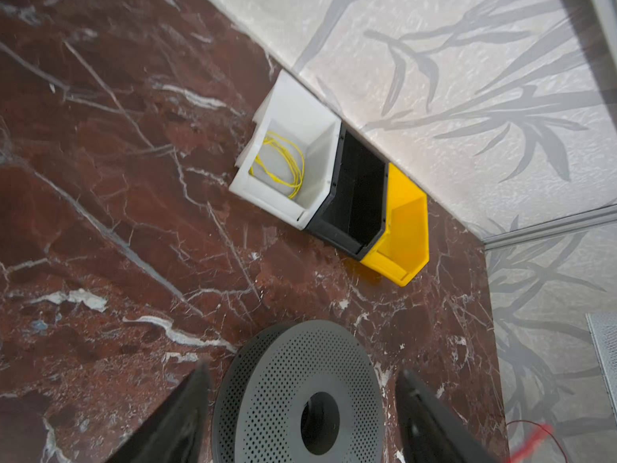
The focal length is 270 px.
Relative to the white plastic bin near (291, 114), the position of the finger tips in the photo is lower.
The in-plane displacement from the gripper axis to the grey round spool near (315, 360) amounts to 2 cm to the right and 17 cm down.
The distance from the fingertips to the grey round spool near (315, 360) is 23 cm.
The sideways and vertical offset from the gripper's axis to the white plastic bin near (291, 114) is 1 cm to the left and 5 cm up.
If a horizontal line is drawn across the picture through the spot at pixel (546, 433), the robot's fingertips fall above it.
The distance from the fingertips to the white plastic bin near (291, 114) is 42 cm.
